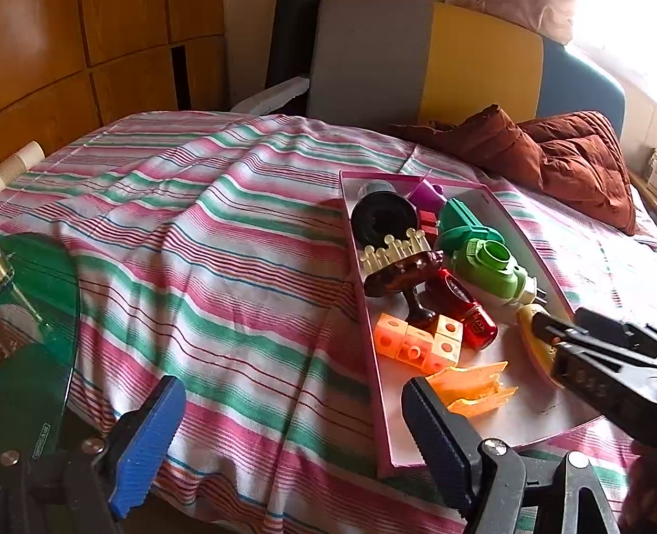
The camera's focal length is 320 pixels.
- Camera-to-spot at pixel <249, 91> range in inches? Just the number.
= 51.4
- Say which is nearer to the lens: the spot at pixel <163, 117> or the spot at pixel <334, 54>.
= spot at pixel <163, 117>
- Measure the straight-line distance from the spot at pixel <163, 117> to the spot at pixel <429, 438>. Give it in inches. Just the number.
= 30.1
